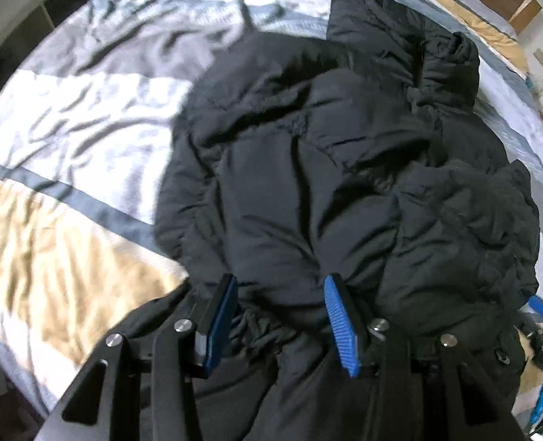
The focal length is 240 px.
1. For this image, determine the depth of the spot at (324, 171). Use m. Reply in plain English.
The spot at (324, 171) sits about 0.144 m away.
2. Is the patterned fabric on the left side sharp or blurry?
Somewhat blurry.
3. Does the gap between the lens and pixel (150, 176) exceed 0.3 m?
no
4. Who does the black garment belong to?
Can't tell from the photo.
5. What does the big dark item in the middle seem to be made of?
It seems to be made of a soft, wrinkled black fabric.
